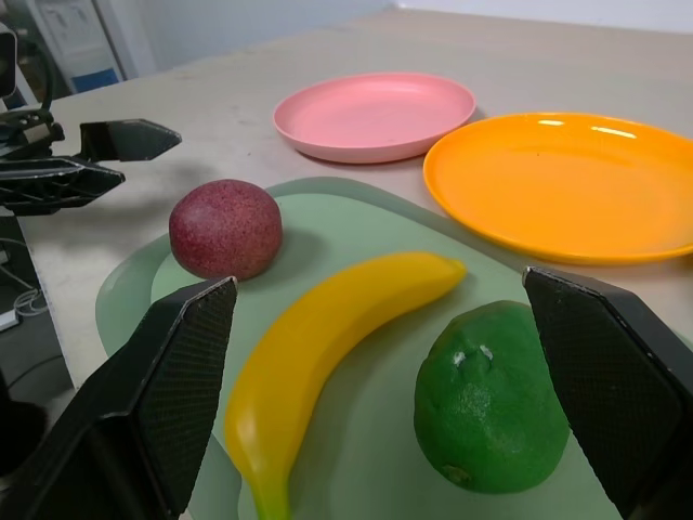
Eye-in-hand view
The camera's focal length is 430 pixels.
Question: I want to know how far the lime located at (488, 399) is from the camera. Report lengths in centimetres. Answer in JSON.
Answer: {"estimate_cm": 13.7}

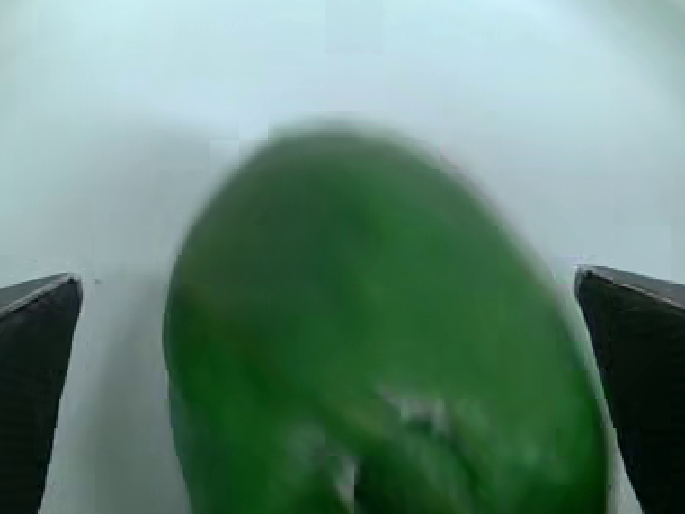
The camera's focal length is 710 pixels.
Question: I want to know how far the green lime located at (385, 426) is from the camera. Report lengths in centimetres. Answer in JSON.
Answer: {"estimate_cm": 7.3}

